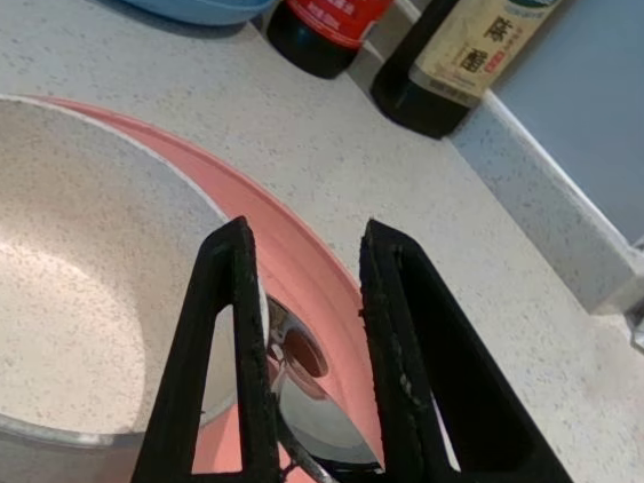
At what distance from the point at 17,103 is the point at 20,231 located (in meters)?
0.05

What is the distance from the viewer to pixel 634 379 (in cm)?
44.1

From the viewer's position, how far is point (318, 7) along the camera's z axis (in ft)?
1.59

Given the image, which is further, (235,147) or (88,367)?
(235,147)

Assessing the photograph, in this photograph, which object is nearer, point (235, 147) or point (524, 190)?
point (235, 147)

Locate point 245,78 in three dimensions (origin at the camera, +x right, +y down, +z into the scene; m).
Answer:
(-0.048, -0.097, 0.443)

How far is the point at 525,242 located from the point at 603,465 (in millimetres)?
184

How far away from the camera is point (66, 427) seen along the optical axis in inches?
8.13

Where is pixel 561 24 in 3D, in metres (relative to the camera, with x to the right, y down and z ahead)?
(0.163, -0.150, 0.537)

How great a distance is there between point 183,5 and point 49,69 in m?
0.11

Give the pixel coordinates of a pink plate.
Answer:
(317, 255)

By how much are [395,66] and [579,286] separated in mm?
192

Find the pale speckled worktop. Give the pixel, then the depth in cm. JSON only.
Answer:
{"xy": [10, 5], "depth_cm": 35.6}

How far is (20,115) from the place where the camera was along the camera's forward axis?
0.716 ft

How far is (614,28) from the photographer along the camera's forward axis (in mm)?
510

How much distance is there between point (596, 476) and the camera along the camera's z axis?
1.125 ft

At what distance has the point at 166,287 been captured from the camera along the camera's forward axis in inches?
9.59

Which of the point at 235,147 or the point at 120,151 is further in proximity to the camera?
the point at 235,147

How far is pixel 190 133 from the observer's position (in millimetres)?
362
